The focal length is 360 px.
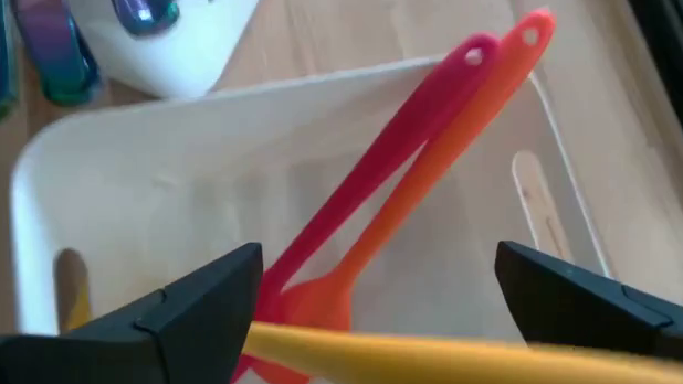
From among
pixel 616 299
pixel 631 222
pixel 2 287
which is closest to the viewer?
pixel 616 299

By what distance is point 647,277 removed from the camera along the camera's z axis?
8.17 inches

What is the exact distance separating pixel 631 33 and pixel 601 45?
0.089ft

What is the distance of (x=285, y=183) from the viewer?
20.2cm

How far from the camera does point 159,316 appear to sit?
2.47 inches

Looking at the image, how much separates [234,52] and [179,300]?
0.184m

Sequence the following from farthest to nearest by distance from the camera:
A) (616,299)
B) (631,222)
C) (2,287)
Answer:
(631,222) → (2,287) → (616,299)

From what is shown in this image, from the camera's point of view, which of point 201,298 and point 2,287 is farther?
point 2,287

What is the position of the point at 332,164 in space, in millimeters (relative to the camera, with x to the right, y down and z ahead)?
(-5, -15, 206)

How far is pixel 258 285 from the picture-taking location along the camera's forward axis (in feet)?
0.337

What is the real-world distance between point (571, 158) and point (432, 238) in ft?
0.351

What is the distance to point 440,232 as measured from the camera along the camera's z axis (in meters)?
0.203

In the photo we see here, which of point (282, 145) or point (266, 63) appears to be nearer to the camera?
point (282, 145)

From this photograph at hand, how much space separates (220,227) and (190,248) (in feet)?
0.061

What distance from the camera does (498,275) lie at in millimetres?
105

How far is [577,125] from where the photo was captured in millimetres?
226

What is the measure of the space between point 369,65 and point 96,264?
7.37 inches

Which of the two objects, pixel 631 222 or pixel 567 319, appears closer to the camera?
pixel 567 319

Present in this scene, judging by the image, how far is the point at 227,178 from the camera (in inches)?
7.85

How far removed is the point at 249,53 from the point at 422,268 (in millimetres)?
163

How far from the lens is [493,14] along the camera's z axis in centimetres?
23.9

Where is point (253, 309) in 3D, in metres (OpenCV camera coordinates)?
(-0.024, 0.032, 0.098)

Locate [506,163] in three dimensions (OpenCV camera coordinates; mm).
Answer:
(98, -17, 210)
